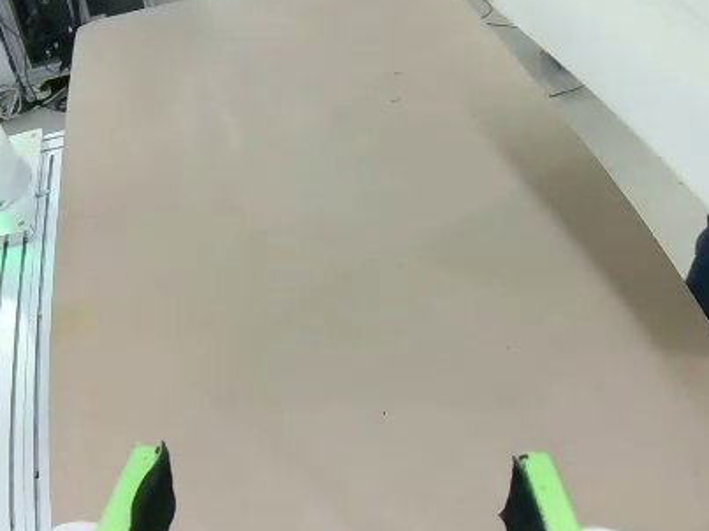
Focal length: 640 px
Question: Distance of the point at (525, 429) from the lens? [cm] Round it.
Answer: 48 centimeters.

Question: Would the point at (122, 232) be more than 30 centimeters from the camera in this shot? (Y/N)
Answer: Y.

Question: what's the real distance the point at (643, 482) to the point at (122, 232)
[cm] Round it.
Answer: 54 centimeters.

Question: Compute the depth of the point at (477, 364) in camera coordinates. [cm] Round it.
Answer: 52 centimeters.

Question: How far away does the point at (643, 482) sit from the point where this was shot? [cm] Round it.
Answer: 45 centimeters.

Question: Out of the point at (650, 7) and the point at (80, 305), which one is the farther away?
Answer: The point at (80, 305).

